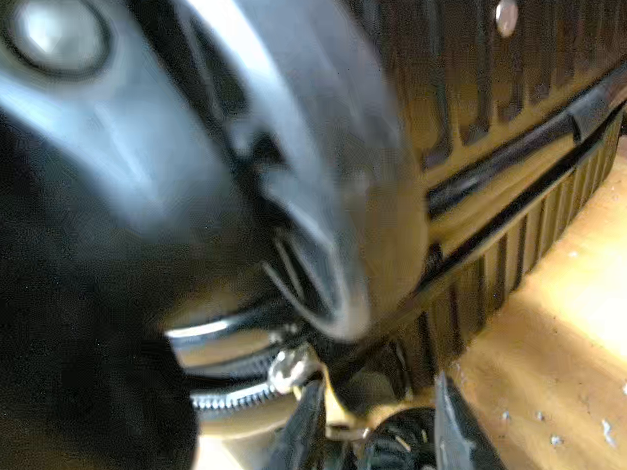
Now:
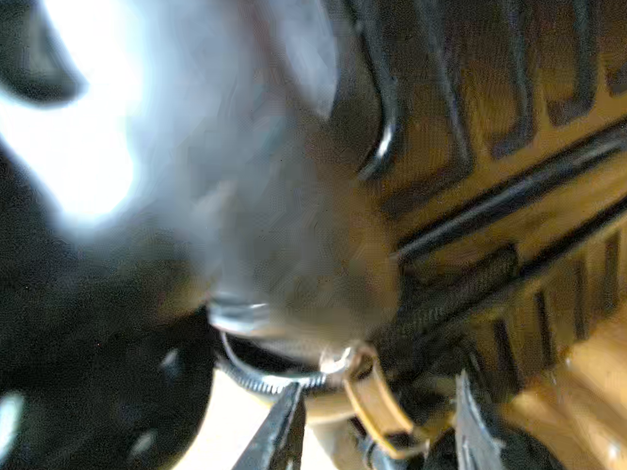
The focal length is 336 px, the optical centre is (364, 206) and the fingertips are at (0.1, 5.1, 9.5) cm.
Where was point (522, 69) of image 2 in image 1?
[446, 98]
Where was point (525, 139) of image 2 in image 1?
[446, 154]
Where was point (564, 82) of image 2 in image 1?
[470, 111]
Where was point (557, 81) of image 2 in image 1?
[465, 110]
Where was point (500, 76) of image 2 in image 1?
[430, 102]
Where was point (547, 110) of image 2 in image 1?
[459, 133]
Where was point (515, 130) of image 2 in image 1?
[438, 146]
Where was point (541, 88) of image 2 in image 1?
[455, 115]
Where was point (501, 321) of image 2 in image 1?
[423, 315]
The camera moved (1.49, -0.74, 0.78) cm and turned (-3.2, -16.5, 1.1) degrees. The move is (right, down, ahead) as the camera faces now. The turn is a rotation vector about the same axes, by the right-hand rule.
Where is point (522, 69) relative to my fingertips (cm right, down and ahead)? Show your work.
Match in image 1: (446, 98)
Lens distortion: small
Corrected for the turn = (446, 98) rotated by (3.2, 16.5, -1.1) degrees = (560, 59)
Disparity in x = 560 - 522 = 38 px
Pixels from centre = 560 - 364 = 196 px
Depth = (focal length * move right - pixels from centre * move ahead) / disparity = (336 * 1.49 - 196 * 0.78) / 38 = (500.64 - 152.88) / 38 = 347.76 / 38 = 9.2 cm
Right of the camera ≈ 4.3 cm
Down from the camera ≈ -3.5 cm
Offset = (right, down, depth) - fingertips = (4.3, -3.5, 9.2) - (0.1, 5.1, 9.5) = (4.2, -8.6, -0.3) cm
Between the fingers? no
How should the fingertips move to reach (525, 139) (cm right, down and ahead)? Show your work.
Match in image 1: (446, 154)
Lens distortion: small
Corrected for the turn = (446, 154) rotated by (3.2, 16.5, -1.1) degrees = (560, 124)
Disparity in x = 560 - 525 = 35 px
Pixels from centre = 560 - 364 = 196 px
Depth = (focal length * move right - pixels from centre * move ahead) / disparity = (336 * 1.49 - 196 * 0.78) / 35 = (500.64 - 152.88) / 35 = 347.76 / 35 = 9.9 cm
Right of the camera ≈ 4.8 cm
Down from the camera ≈ -1.8 cm
Offset = (right, down, depth) - fingertips = (4.8, -1.8, 9.9) - (0.1, 5.1, 9.5) = (4.7, -6.9, 0.4) cm
Between the fingers? no
